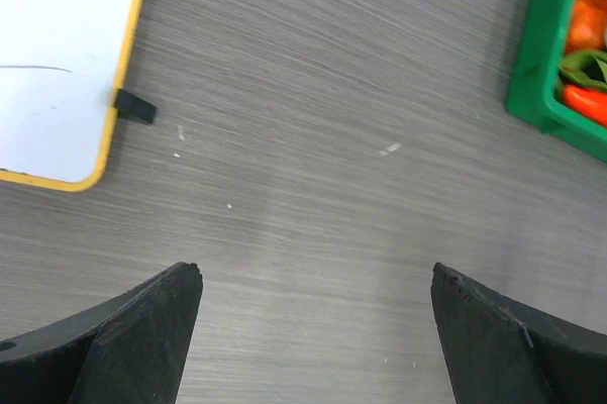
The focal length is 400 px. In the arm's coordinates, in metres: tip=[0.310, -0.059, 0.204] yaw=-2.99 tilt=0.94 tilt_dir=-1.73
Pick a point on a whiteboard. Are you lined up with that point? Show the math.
Whiteboard: at (68, 29)
Going straight down, the gripper lands at: (229, 246)
Error right in the image ≈ -0.105 m
Error up in the image ≈ 0.138 m
Image right, in the arm's axes = (cos(yaw), sin(yaw)) = (cos(-2.99), sin(-2.99)) = (-0.989, -0.151)
Image up, in the arm's axes = (-sin(yaw), cos(yaw)) = (0.151, -0.989)
Move = error right · image right + error up · image up = -0.105 · (-0.989, -0.151) + 0.138 · (0.151, -0.989) = (0.125, -0.121) m
New position = tip + move = (0.310, -0.059) + (0.125, -0.121) = (0.435, -0.180) m
Length of the move = √(0.125² + (-0.121)²) = 0.174 m
Lined up (within 0.02 m)? 0.174 ≥ 0.02, so no
